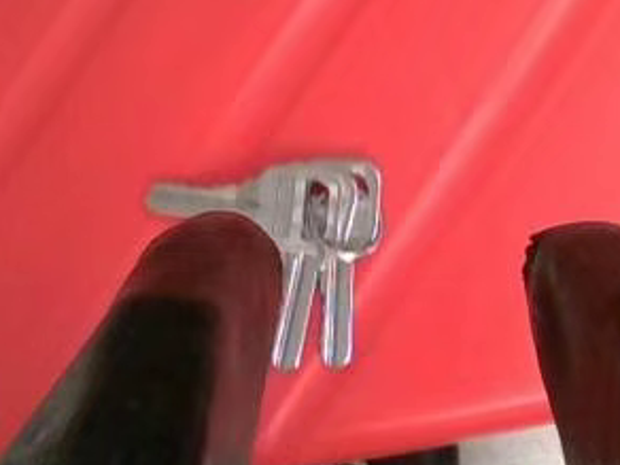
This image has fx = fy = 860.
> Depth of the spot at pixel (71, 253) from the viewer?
21.3 centimeters
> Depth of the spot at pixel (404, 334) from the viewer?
20.1 centimeters
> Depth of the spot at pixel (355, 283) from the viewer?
20.2 centimeters
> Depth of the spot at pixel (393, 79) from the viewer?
20.2 centimeters
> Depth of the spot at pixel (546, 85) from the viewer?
19.7 centimeters
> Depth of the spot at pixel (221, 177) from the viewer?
20.8 centimeters
